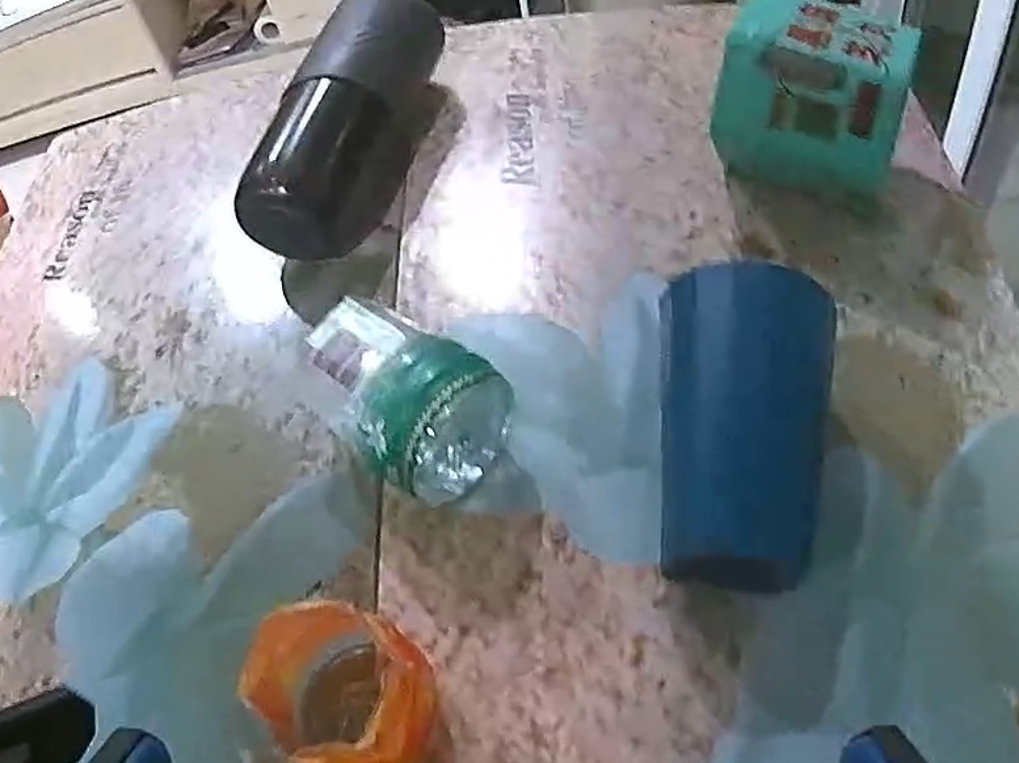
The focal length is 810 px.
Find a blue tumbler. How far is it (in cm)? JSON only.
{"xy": [748, 325], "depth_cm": 28.4}
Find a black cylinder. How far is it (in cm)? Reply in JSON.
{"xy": [324, 172], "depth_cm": 37.9}
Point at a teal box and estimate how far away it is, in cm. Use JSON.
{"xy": [813, 89], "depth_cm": 32.0}
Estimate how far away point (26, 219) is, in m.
0.504
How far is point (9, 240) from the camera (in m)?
0.497
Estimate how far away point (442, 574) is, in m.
0.335
